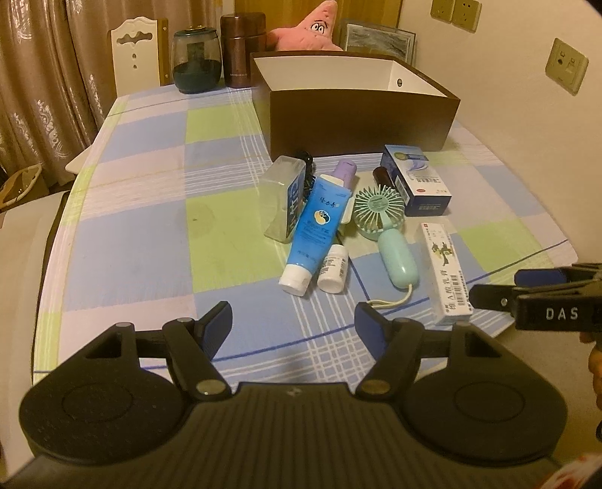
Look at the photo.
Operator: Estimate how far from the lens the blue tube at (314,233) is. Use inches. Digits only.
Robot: 11.8
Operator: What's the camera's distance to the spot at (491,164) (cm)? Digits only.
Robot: 48.0
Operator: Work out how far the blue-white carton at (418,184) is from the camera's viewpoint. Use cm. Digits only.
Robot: 34.7
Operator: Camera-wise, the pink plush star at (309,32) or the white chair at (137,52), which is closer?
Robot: pink plush star
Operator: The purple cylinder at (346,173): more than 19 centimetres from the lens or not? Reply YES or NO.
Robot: YES
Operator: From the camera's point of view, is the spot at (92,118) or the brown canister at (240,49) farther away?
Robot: spot at (92,118)
